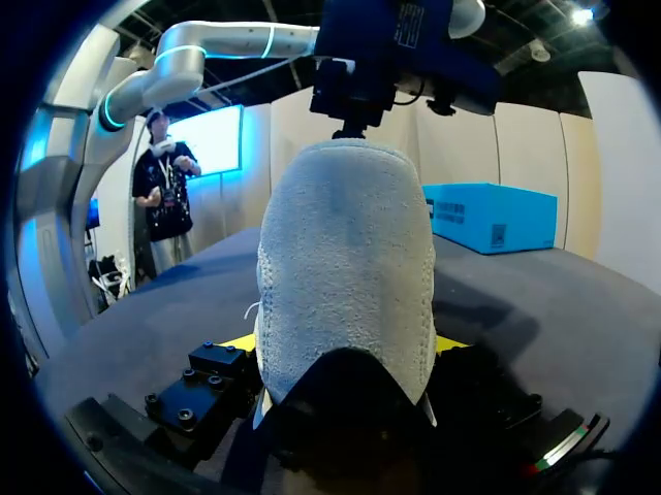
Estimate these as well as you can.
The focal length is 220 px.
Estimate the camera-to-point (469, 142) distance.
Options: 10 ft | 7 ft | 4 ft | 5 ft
5 ft

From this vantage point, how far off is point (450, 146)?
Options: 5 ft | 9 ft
5 ft

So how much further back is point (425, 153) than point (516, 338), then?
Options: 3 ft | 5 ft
5 ft

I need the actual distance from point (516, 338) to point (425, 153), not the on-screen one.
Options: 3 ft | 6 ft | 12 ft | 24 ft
6 ft

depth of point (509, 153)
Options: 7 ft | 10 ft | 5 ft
5 ft

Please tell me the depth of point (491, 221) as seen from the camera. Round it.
1 ft

